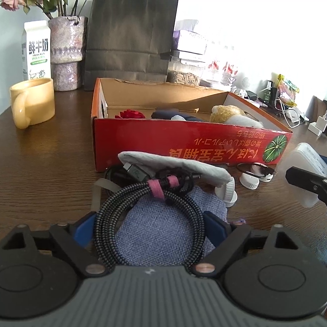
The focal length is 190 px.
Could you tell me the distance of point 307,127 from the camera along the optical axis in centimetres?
70.1

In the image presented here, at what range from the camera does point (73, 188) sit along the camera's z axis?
7.54 inches

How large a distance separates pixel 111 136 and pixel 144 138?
0.118ft

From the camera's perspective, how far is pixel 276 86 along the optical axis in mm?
774

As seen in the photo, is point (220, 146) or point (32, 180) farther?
point (220, 146)

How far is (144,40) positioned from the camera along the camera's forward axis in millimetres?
472

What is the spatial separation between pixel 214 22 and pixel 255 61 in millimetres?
275

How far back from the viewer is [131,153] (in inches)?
6.89

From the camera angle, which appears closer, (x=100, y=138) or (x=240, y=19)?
(x=100, y=138)

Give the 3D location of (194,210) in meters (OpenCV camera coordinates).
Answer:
(0.025, 0.037, 0.145)

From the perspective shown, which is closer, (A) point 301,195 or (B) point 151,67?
(A) point 301,195

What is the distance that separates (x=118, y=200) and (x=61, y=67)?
1.673 ft

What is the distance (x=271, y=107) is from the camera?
77.0 cm

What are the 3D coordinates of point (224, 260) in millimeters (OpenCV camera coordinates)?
(24, 38, 64)

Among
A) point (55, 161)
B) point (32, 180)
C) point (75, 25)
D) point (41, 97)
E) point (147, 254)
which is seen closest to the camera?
point (147, 254)

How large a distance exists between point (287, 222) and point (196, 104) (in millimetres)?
342

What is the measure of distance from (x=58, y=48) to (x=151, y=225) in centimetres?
53.3

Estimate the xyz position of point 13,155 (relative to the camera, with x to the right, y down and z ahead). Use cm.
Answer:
(-22.3, -1.4, 21.5)

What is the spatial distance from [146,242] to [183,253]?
0.028 m

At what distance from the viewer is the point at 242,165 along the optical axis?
0.284 m

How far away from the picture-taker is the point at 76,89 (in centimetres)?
51.4

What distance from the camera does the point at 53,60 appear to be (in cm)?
41.0

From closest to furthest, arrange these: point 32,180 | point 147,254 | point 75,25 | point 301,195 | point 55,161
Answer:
point 147,254 < point 301,195 < point 32,180 < point 55,161 < point 75,25
